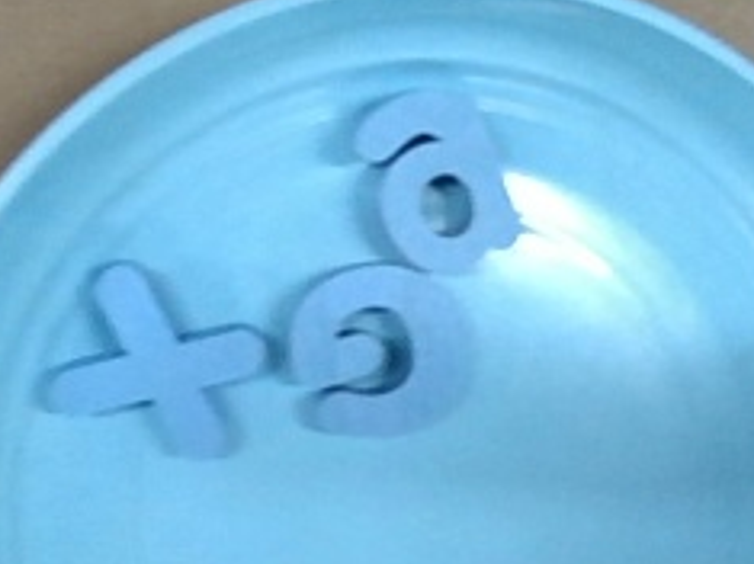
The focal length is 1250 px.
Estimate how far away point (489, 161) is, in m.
0.23
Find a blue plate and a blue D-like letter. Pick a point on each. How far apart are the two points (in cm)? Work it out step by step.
Blue plate: pixel (598, 552), depth ~ 25.2 cm
Blue D-like letter: pixel (450, 213), depth ~ 23.0 cm
Difference in the image plane ~ 7.2 cm
Depth difference = 25.2 - 23.0 = 2.2 cm
Total distance = sqrt(difference in the image plane**2 + depth difference**2) = sqrt(7.2**2 + 2.2**2) = 7.5 cm
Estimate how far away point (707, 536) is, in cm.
25.4
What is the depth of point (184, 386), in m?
0.22
